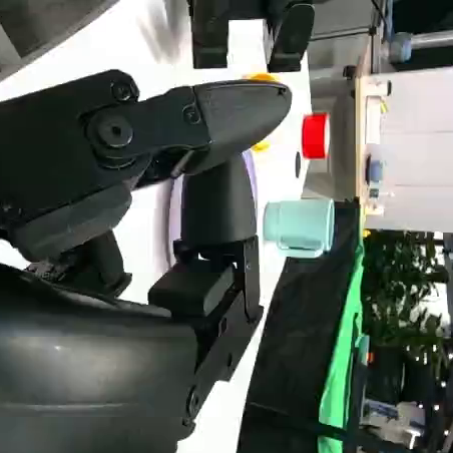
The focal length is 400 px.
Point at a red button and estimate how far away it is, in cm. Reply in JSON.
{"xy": [314, 136], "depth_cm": 82.1}
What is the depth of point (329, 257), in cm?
110.1
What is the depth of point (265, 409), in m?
0.874
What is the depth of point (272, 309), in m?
1.033
